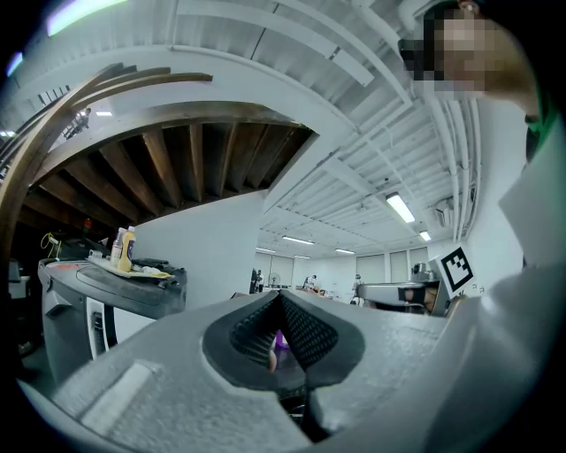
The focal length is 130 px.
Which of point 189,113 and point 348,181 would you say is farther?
point 348,181

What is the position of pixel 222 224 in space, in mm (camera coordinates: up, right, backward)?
(-12, -776, -1724)

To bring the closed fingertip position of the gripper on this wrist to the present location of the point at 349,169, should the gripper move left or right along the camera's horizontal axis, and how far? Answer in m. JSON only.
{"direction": "right", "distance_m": 0.932}

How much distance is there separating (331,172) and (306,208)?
140.2 centimetres

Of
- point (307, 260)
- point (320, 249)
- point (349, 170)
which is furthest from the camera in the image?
point (307, 260)

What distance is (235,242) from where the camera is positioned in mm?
1766

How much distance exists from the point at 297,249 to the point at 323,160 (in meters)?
4.151

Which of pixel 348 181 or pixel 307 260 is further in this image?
pixel 307 260

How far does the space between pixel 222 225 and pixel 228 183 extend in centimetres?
56.9

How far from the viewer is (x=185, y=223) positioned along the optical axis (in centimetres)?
148.4

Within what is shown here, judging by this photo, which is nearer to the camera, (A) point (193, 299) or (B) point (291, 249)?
(A) point (193, 299)

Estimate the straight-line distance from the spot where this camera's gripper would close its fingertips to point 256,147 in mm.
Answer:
1266

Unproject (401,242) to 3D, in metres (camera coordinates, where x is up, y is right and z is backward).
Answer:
(-0.685, 4.280, -3.691)

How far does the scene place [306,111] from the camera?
2.763 ft

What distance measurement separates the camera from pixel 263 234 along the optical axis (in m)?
4.658

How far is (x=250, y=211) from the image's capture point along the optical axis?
6.488 ft

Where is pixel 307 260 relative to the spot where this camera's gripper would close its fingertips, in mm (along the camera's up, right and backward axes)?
(-1681, 1273, -5902)

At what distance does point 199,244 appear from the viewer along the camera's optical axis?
4.985 feet

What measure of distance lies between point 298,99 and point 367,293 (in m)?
1.176

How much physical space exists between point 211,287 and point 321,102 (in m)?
2.159

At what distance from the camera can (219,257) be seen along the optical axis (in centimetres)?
161.4

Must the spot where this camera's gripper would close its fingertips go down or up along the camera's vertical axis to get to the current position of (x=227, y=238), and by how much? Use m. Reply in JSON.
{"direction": "down", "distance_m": 0.150}

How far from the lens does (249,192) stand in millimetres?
1986

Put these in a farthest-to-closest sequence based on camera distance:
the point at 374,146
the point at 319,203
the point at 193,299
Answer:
the point at 319,203
the point at 193,299
the point at 374,146

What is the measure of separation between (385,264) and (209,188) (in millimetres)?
6160

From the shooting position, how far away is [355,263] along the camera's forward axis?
4983 mm

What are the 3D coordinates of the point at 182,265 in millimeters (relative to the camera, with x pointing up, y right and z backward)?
(-511, -1165, -1356)
